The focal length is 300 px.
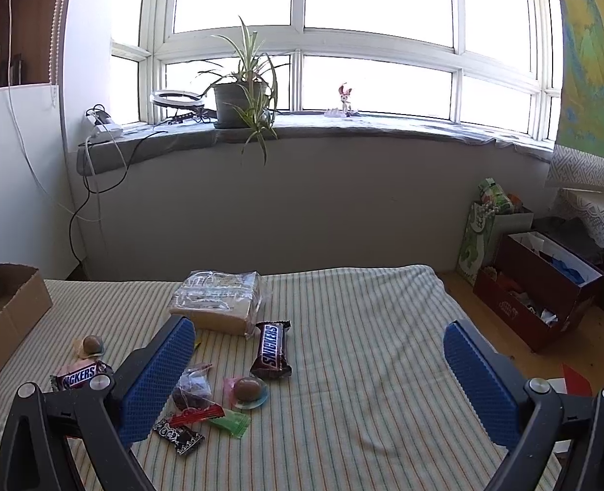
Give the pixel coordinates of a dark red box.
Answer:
[535, 296]

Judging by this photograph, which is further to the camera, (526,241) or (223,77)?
(526,241)

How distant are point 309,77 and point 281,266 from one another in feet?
3.275

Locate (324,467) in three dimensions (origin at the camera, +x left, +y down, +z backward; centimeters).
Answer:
(-1.5, 17.7, -19.3)

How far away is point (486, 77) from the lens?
130.0cm

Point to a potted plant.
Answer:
[242, 105]

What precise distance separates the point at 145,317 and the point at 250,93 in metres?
0.484

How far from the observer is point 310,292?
0.411 metres

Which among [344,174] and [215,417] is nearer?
[215,417]

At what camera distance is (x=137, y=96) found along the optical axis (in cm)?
116.7

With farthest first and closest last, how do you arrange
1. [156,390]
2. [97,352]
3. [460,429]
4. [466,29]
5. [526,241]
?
1. [466,29]
2. [526,241]
3. [97,352]
4. [460,429]
5. [156,390]

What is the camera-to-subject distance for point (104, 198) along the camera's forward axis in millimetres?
667

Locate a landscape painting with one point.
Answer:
(601, 56)

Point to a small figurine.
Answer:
(344, 101)

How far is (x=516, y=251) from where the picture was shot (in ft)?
2.194

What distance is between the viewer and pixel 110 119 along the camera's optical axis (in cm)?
70.9

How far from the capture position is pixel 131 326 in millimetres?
341

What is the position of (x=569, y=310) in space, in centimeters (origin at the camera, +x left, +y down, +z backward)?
(-62.6, 16.4, -49.0)

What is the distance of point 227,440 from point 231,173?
59.8cm

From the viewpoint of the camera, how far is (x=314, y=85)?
4.330 ft

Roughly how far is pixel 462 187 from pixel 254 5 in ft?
4.106

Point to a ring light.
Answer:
[175,100]

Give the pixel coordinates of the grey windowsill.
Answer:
[364, 128]
